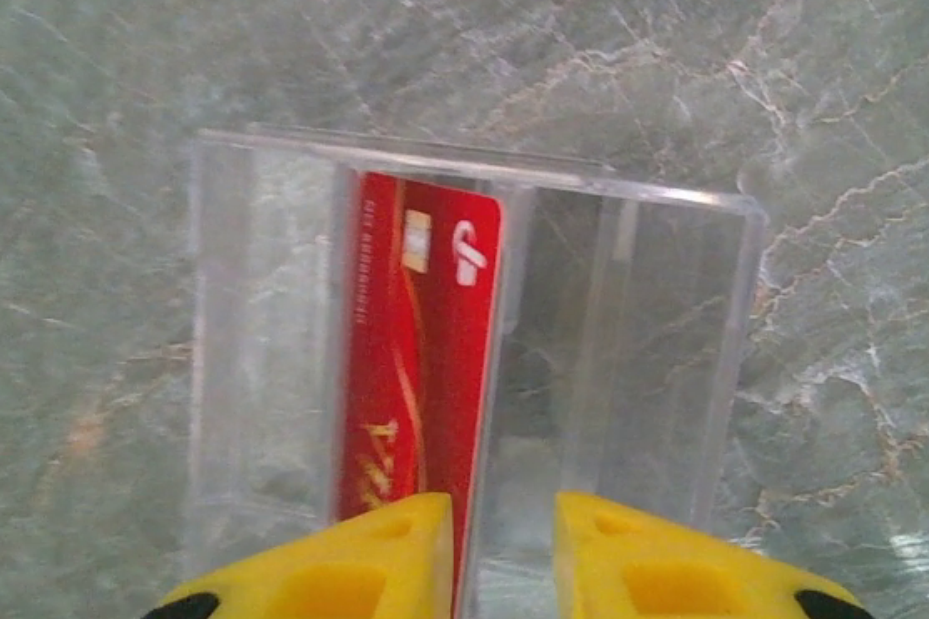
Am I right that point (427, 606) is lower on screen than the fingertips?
yes
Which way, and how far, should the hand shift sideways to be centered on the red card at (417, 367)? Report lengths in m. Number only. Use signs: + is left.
0.016
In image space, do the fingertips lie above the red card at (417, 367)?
no
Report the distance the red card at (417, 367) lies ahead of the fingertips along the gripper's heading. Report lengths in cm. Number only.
3.4
